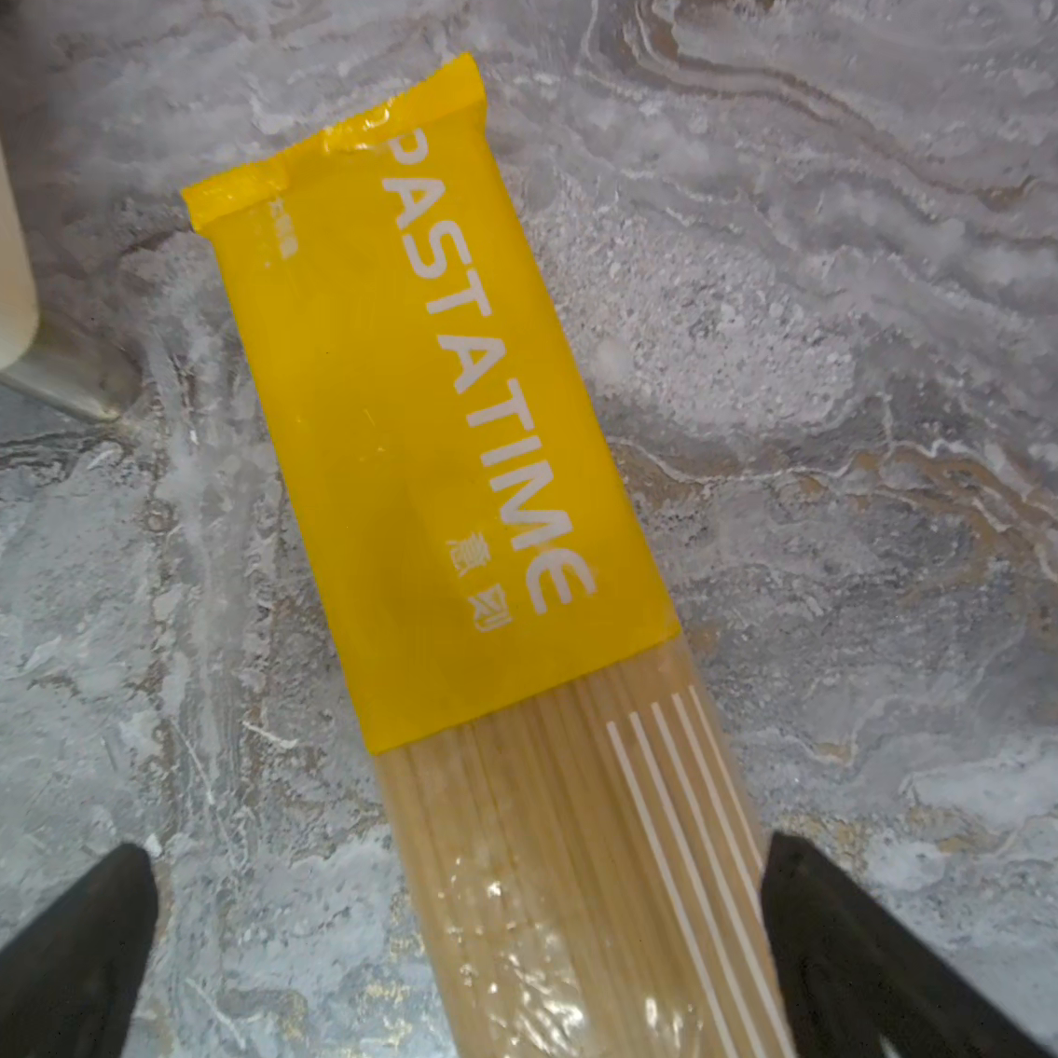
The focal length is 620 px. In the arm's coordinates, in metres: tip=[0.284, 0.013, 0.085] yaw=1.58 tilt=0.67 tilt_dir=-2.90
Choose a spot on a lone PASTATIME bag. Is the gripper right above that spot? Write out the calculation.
Lone PASTATIME bag: pixel (444, 408)
Where the gripper would land: (483, 795)
Offset right in the picture ≈ -0.008 m
Offset up in the picture ≈ 0.087 m
Picture right, in the arm's axes = (cos(yaw), sin(yaw)) = (cos(1.58), sin(1.58)) = (-0.009, 1.000)
Picture up, in the arm's axes = (-sin(yaw), cos(yaw)) = (-1.000, -0.009)
Move = offset right · picture right + offset up · picture up = -0.008 · (-0.009, 1.000) + 0.087 · (-1.000, -0.009) = (-0.087, -0.009) m
New position = tip + move = (0.284, 0.013) + (-0.087, -0.009) = (0.197, 0.004) m
Distance to move = √((-0.087)² + (-0.009)²) = 0.087 m
Lined up (within 0.02 m)? 0.087 ≥ 0.02, so no
